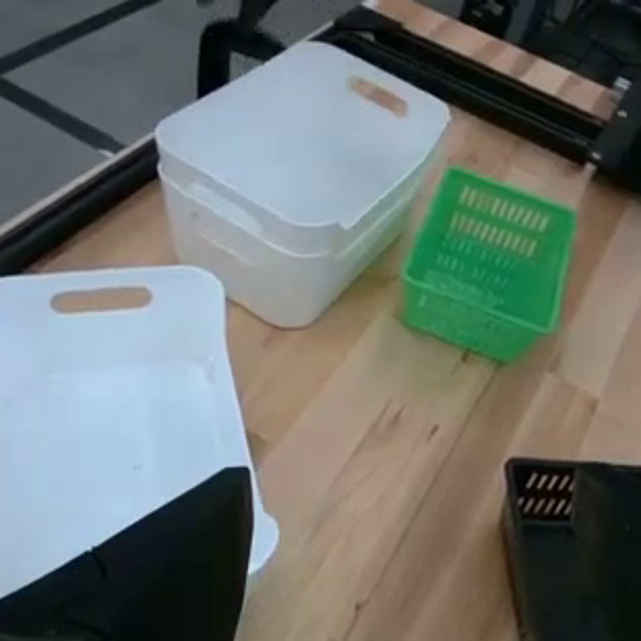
I'm about to grab the green basket seen at x=491, y=257. How wide is it, in millimeters? Just the number. Answer: 121
So which is further, the white basket seen at x=296, y=154 or the green basket seen at x=491, y=257? Answer: green basket
